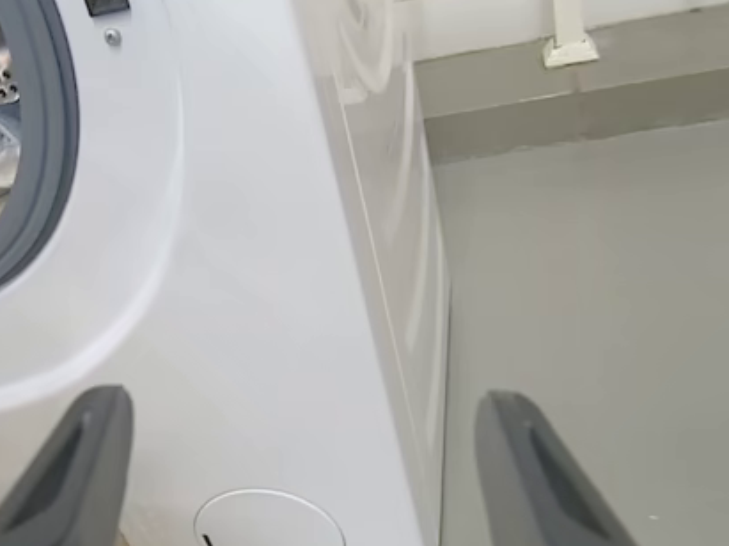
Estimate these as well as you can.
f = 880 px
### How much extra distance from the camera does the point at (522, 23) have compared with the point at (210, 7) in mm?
783

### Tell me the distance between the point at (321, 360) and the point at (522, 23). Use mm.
809

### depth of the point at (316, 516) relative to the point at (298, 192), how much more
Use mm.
128

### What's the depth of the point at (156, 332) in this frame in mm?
495

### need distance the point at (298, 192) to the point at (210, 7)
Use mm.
100

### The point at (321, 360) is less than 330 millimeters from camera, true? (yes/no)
no

